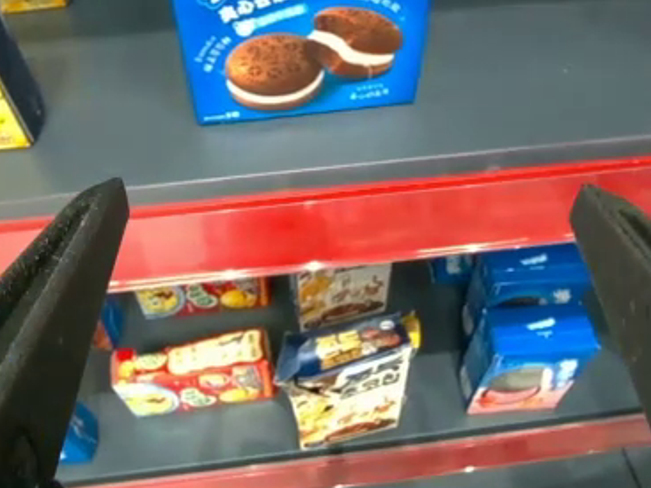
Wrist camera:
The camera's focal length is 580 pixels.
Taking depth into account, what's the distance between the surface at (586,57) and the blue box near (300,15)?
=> 6.6 in
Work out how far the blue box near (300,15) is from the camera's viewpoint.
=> 9.8 in
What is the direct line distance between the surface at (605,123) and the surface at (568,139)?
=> 0.9 in
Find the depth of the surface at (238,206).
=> 9.9 in
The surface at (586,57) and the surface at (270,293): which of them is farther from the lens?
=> the surface at (270,293)
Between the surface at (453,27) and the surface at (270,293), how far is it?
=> 15.8 in
